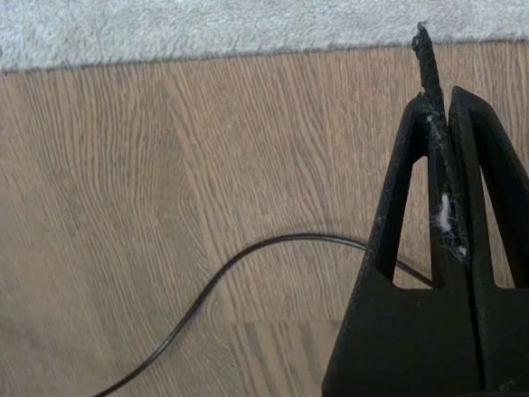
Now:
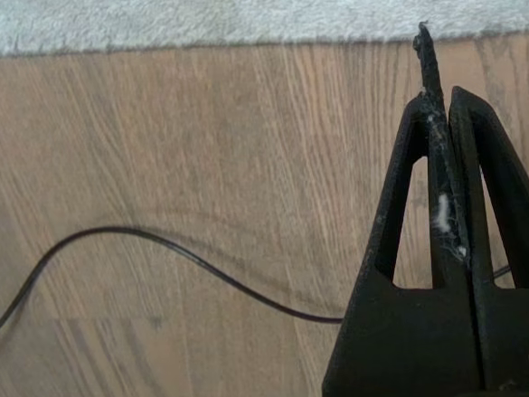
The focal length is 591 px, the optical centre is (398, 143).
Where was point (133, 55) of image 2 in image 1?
[351, 54]
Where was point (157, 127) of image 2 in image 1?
[366, 126]
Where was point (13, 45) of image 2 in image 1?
[231, 46]
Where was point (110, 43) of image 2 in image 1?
[333, 42]
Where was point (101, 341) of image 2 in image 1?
[276, 344]
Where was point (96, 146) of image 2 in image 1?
[299, 147]
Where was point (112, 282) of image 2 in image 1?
[296, 285]
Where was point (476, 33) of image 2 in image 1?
out of view
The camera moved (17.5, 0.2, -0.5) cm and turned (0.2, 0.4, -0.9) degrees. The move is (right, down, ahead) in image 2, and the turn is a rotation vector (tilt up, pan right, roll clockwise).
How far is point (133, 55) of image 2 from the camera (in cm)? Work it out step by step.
Match in image 1: (351, 54)
Lens distortion: small
With the camera's turn undone = (351, 54) rotated by (-0.2, -0.4, 0.9) degrees = (348, 55)
Disparity in x = 348 - 133 = 215 px
Pixels from centre = 348 - 398 = -50 px
Depth = (focal length * move right - pixels from centre * move ahead) / disparity = (591 * 17.5 - (-50) * (-0.5)) / 215 = (10342.5 - 25) / 215 = 10317.5 / 215 = 48.0 cm
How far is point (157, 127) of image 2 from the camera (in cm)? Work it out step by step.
Match in image 1: (366, 126)
Lens distortion: small
With the camera's turn undone = (366, 126) rotated by (-0.2, -0.4, 0.9) degrees = (362, 128)
Disparity in x = 362 - 157 = 205 px
Pixels from centre = 362 - 398 = -36 px
Depth = (focal length * move right - pixels from centre * move ahead) / disparity = (591 * 17.5 - (-36) * (-0.5)) / 205 = (10342.5 - 18) / 205 = 10324.5 / 205 = 50.4 cm
